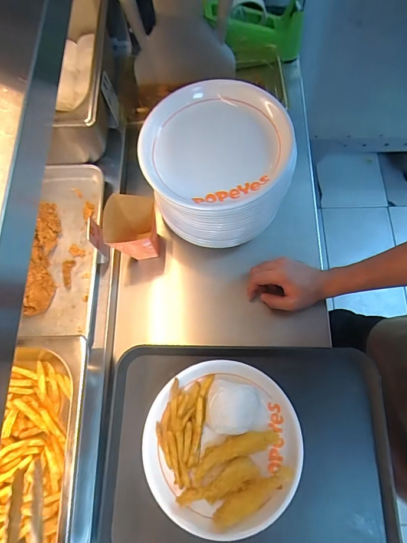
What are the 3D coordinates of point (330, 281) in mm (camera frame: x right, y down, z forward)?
(195, 16, 536)

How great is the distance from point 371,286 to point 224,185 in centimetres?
31.9

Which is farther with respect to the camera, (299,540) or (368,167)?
(368,167)

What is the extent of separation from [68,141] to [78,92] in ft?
0.465

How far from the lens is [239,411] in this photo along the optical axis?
19.55 inches

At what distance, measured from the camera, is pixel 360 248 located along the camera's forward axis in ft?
4.928

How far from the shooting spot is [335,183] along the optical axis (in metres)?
1.492

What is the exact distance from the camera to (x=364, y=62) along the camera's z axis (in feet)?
3.319

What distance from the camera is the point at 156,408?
0.527m

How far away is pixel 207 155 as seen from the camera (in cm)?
61.3

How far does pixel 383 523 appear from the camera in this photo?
1.600ft

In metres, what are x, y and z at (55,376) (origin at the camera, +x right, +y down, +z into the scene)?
(-0.216, 0.153, 0.516)

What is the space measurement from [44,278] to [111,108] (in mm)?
320

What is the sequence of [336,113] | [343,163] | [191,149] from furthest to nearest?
[343,163]
[336,113]
[191,149]

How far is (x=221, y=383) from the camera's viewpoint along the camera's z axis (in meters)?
0.520

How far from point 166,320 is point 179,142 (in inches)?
12.53

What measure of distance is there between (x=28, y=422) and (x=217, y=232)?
386 mm

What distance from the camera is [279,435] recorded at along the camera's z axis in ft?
1.703

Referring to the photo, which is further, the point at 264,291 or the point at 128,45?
the point at 128,45

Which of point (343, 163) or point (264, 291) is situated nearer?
point (264, 291)

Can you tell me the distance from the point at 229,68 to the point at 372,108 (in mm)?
680

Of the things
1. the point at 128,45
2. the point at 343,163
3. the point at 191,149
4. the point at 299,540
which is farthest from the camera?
the point at 343,163

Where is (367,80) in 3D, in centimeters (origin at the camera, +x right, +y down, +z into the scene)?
(51.8, -60.4, 107.4)
